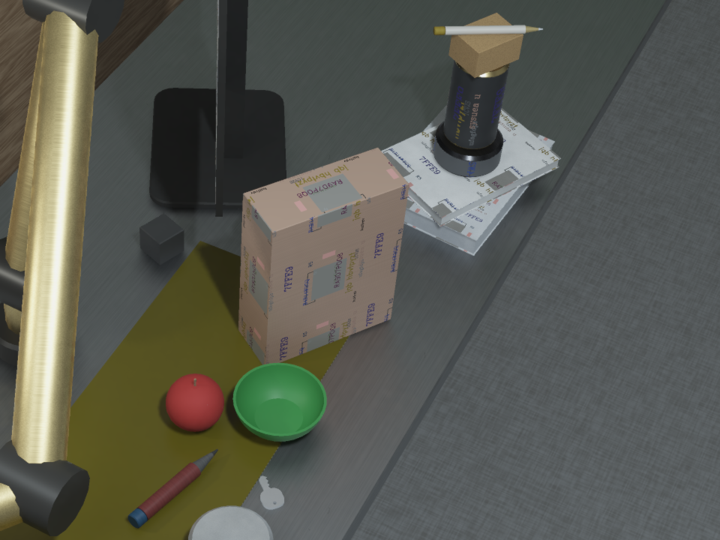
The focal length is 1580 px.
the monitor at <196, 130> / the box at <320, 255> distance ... 0.41 m
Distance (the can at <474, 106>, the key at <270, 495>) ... 0.54 m
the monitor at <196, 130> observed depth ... 2.02 m
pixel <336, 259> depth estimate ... 1.70 m
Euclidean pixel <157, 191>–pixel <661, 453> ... 1.11 m
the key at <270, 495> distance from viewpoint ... 1.65 m
